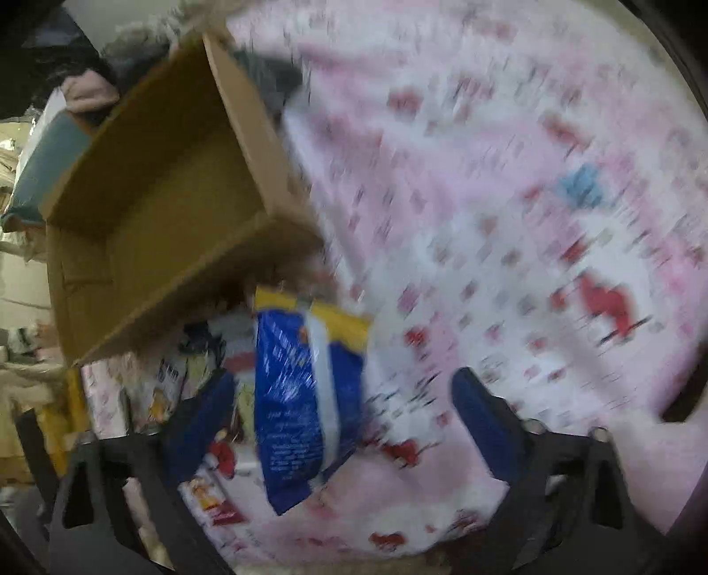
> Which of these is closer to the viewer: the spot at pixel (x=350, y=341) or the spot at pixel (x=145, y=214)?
The spot at pixel (x=350, y=341) is closer to the camera.
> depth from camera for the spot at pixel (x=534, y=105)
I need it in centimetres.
Maybe 14.7 cm.
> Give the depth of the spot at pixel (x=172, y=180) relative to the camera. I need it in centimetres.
23.2 cm or so.
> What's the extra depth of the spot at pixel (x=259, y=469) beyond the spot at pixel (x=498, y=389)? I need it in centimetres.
Approximately 3.6 cm.
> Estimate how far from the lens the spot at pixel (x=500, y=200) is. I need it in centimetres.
It's about 15.2 cm away.
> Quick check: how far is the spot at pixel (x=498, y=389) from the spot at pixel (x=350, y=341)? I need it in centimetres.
Looks like 9.9 cm.
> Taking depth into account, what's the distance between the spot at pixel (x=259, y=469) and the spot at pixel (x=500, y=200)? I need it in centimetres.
Straight line: 26.7 cm.
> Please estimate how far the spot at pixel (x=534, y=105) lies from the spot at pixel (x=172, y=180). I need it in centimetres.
Close to 35.9 cm.
